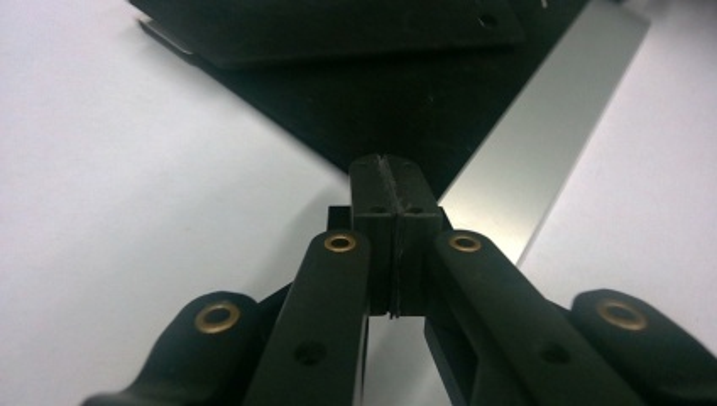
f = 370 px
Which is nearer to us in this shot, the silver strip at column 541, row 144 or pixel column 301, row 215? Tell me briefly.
Pixel column 301, row 215.
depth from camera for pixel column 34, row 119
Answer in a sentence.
I'd say 11.8 centimeters.
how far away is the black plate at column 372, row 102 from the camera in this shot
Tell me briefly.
Approximately 12.1 centimeters.
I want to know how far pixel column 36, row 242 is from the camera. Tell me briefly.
10.0 centimeters, roughly.
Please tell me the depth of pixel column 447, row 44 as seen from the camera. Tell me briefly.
13.6 centimeters from the camera.
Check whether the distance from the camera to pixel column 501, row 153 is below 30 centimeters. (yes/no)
yes
